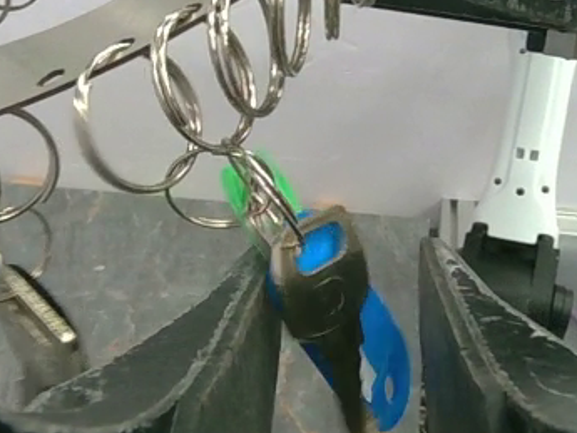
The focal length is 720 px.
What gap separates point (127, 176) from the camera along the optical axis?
91.6 cm

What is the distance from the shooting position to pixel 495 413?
68 mm

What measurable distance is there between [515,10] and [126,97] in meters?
0.730

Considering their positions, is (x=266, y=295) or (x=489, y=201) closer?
(x=266, y=295)

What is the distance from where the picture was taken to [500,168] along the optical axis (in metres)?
0.521

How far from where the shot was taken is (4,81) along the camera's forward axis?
11.5 centimetres

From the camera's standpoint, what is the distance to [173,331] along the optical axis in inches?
3.99

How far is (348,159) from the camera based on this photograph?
841 millimetres

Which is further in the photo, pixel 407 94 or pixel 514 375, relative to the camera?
pixel 407 94

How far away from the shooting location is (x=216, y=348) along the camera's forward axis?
0.094 metres

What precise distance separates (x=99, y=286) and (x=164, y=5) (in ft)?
2.080

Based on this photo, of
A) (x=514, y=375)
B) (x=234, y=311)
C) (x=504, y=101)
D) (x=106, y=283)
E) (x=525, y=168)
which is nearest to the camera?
(x=514, y=375)

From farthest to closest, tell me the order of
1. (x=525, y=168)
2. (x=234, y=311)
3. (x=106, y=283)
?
(x=106, y=283), (x=525, y=168), (x=234, y=311)

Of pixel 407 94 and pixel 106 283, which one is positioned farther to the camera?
pixel 407 94

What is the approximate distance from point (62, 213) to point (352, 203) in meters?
0.330

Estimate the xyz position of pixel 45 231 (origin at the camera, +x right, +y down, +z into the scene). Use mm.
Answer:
(-255, 14, 797)

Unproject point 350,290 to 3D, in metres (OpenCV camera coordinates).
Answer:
(0.011, 0.012, 0.124)

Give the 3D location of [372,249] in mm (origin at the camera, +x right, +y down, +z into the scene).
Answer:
(90, 35, 767)

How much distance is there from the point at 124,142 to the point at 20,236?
6.66 inches

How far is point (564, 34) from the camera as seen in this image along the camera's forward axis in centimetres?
18.7

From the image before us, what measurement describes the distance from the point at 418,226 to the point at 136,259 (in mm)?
305

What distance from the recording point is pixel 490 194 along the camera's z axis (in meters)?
0.520

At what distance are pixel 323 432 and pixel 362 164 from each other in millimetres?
365
